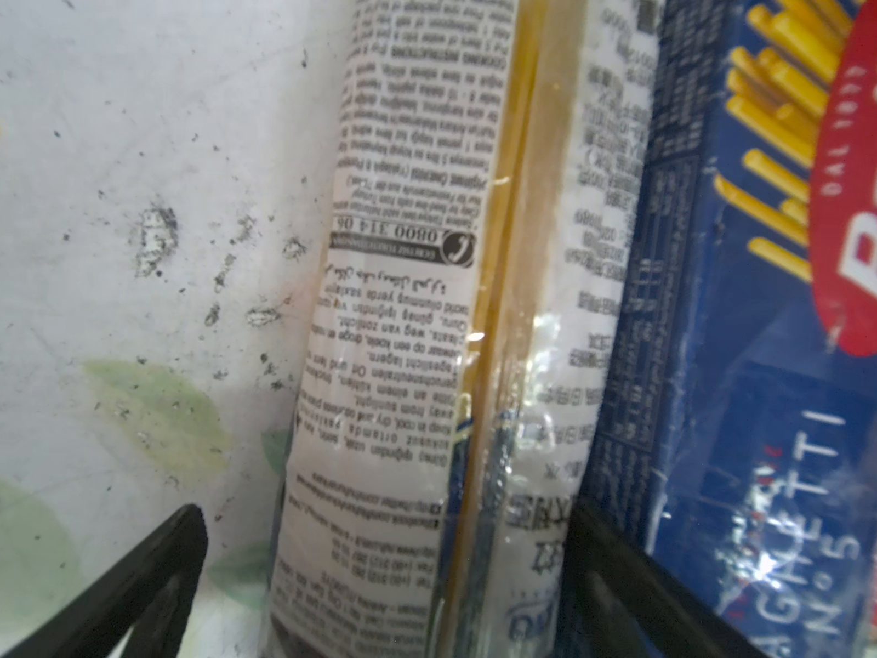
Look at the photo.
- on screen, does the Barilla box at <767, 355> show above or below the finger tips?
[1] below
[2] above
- [2]
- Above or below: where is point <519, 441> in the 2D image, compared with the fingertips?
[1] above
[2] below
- [1]
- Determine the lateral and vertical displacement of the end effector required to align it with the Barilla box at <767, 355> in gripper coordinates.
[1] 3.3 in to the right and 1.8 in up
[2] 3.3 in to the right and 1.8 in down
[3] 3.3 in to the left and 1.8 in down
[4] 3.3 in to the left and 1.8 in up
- [1]
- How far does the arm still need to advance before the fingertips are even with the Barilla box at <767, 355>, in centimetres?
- 0.6 cm
